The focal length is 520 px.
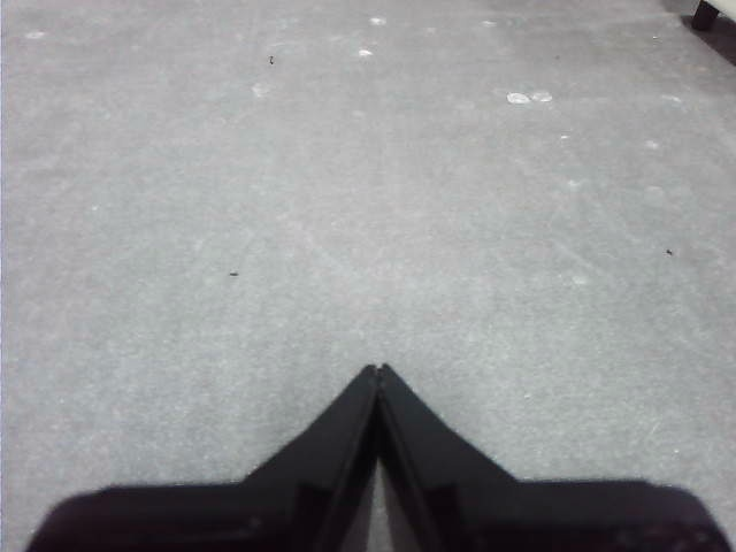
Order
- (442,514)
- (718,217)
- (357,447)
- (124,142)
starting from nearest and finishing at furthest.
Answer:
(442,514), (357,447), (718,217), (124,142)

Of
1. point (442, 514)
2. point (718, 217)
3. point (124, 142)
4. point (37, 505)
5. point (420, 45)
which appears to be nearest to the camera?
point (442, 514)

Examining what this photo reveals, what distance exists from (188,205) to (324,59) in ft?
0.659

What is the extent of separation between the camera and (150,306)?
23.7 cm

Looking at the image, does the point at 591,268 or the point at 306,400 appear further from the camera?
the point at 591,268

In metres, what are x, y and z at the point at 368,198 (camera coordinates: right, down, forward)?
(-0.005, -0.045, 0.296)

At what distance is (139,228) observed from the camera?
0.275 m

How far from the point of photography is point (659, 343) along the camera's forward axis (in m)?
0.227

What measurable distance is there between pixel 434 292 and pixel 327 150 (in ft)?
0.441

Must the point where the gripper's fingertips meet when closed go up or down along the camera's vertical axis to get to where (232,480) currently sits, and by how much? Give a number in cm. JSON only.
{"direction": "down", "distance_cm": 4.1}

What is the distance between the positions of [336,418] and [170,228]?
20.9cm

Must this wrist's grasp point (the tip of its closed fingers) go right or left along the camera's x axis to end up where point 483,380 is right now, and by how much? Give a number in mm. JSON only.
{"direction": "right", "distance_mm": 43}

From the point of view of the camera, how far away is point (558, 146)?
0.337 meters

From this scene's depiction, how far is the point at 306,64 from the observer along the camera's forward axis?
41.4cm

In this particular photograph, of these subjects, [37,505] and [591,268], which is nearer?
[37,505]

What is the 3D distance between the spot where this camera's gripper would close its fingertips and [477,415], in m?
0.090

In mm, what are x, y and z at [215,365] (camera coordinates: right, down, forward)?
(-66, 37, 216)

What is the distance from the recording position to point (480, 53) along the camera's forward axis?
0.434m

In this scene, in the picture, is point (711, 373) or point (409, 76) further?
point (409, 76)

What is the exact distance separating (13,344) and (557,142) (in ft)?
1.042

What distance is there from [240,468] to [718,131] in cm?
36.2

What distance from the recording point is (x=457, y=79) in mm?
400

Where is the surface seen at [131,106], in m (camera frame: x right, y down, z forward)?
(-0.169, -0.118, 0.363)

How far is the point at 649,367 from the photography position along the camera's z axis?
218 mm

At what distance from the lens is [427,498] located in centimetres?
7.0

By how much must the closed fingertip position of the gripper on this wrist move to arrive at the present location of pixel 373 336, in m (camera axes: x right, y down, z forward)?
(-0.002, -0.004, 0.105)

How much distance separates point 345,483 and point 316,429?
0.015 meters
